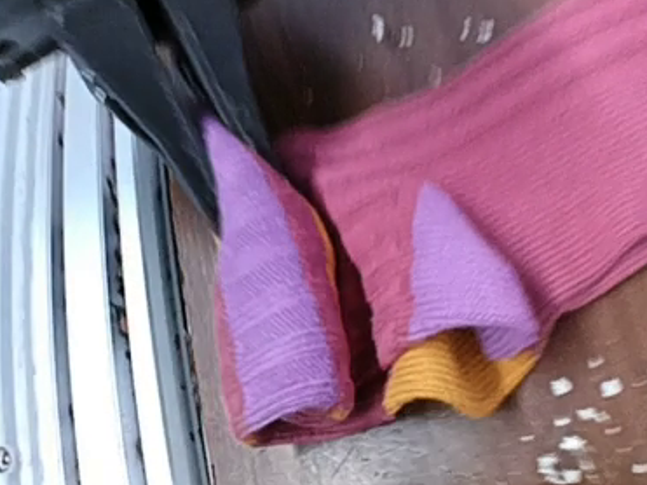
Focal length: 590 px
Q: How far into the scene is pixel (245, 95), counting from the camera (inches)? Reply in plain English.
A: The distance between the lens and pixel (245, 95) is 6.1 inches.
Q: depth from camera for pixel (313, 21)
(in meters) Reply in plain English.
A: From where the picture was taken, pixel (313, 21) is about 0.218 meters away.
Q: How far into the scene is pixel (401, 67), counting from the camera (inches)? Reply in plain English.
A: The range from the camera to pixel (401, 67) is 7.7 inches.
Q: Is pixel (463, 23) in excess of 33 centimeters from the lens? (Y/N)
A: N.
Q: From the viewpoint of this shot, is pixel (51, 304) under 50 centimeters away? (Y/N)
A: Y.
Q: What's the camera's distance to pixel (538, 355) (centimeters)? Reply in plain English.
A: Along the camera's viewing axis, pixel (538, 355) is 14.2 centimeters out.
